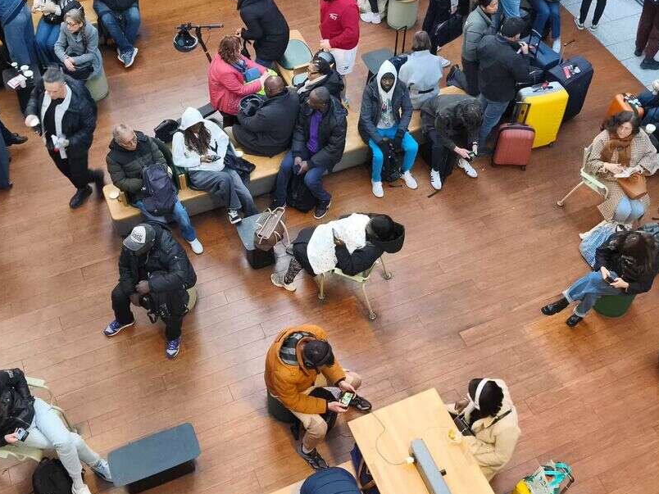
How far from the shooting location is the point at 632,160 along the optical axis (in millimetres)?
7400

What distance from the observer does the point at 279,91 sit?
7179 mm

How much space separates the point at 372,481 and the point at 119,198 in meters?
3.68

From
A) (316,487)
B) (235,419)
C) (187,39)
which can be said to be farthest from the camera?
(187,39)

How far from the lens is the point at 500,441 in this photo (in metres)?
5.38

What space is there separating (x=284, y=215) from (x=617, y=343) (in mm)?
3338

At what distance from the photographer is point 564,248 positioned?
7.66m

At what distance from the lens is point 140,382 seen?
260 inches

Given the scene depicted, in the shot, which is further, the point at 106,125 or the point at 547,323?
the point at 106,125

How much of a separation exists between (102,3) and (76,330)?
4.23 m

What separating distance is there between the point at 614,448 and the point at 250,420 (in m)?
3.00

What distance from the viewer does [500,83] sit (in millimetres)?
7625

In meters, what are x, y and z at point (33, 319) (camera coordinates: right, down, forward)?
(-2.73, 0.66, 6.98)

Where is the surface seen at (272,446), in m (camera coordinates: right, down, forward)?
(-0.47, 1.62, 6.28)

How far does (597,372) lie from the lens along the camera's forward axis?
682 centimetres

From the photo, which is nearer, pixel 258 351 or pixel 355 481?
pixel 355 481

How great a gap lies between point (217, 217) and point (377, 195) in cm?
169

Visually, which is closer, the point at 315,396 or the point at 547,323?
the point at 315,396

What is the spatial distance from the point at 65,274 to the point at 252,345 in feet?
6.60

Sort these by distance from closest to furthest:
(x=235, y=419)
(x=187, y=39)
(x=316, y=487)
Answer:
(x=316, y=487), (x=235, y=419), (x=187, y=39)

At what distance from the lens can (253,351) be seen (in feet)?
22.4

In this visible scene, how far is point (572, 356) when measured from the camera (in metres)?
6.91

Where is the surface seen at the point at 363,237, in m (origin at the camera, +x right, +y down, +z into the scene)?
(0.28, -0.09, 6.37)
